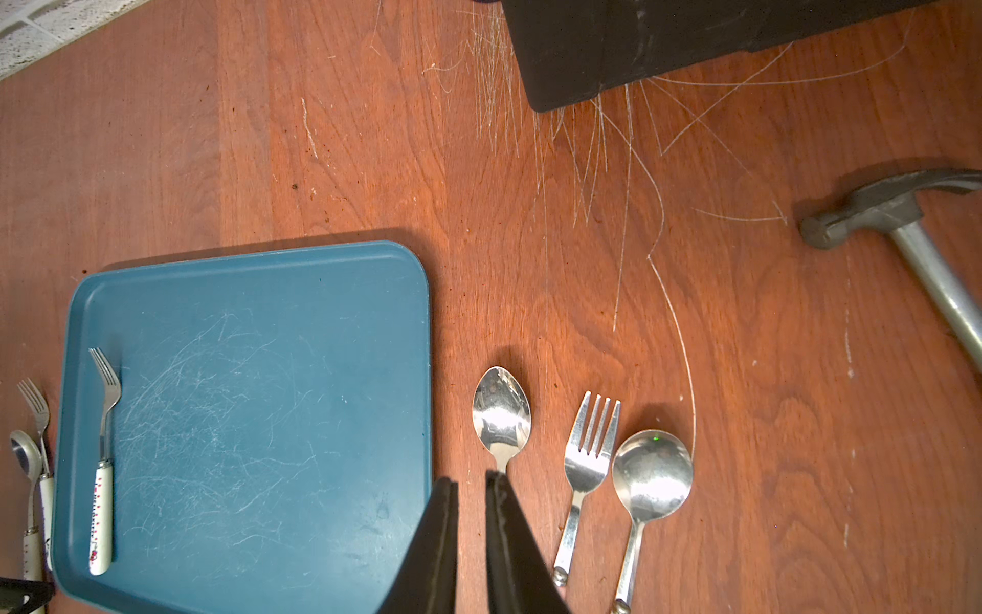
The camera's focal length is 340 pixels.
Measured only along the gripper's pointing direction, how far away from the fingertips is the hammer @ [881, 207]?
9.1 cm
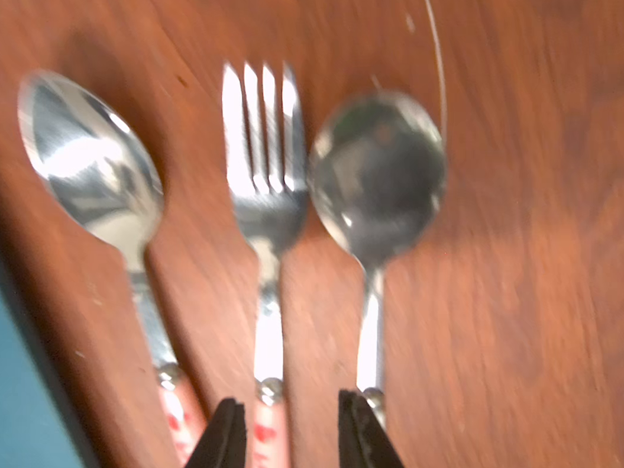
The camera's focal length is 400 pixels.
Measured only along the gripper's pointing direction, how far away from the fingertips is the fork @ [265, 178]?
4.4 cm
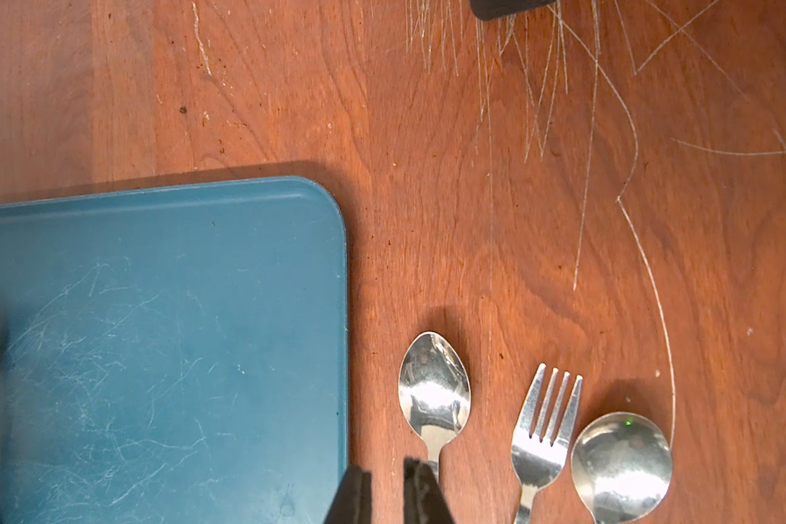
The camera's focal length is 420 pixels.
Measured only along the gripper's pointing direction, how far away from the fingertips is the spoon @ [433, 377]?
8.8 cm
